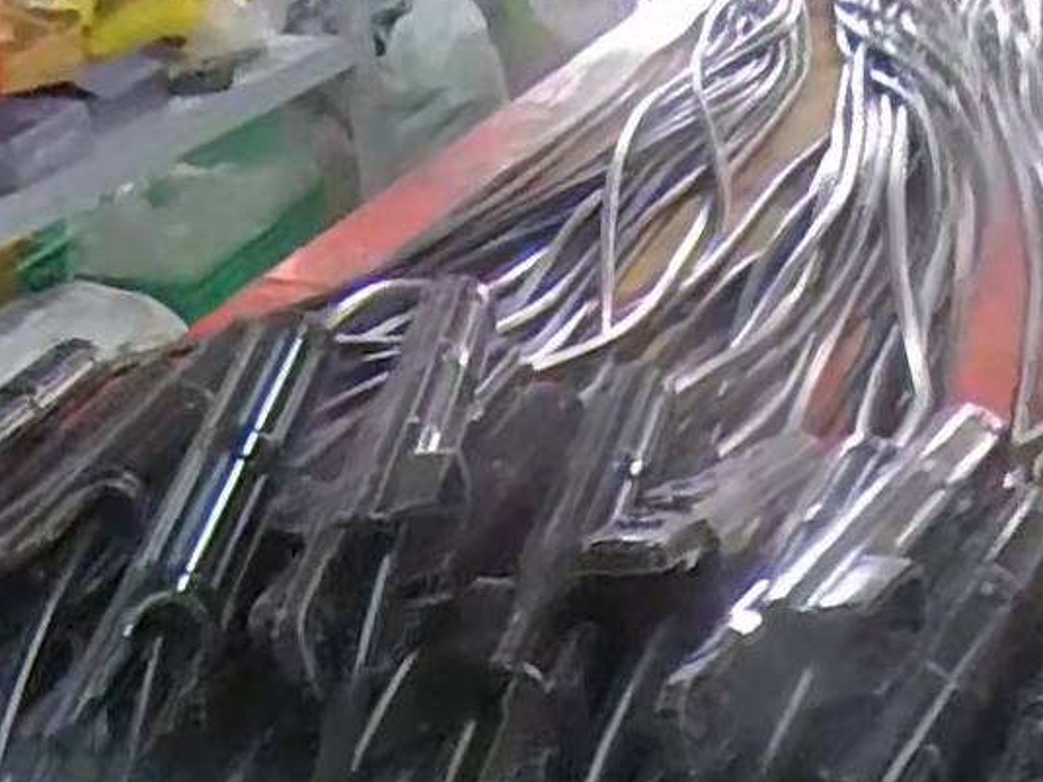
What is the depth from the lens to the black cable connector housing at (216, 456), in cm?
36.8
